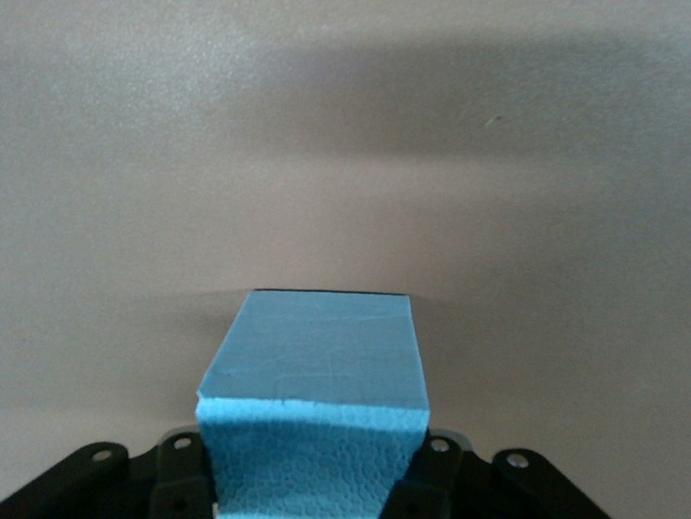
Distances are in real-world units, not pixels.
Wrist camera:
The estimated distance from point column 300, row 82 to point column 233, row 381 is 3.6 inches.
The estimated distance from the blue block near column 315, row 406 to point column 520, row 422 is 4.4 inches.
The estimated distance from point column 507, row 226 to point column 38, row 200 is 6.5 inches.
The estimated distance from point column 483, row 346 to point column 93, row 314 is 6.0 inches.
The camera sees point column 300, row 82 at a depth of 5.1 inches.
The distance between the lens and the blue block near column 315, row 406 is 4.2 inches.
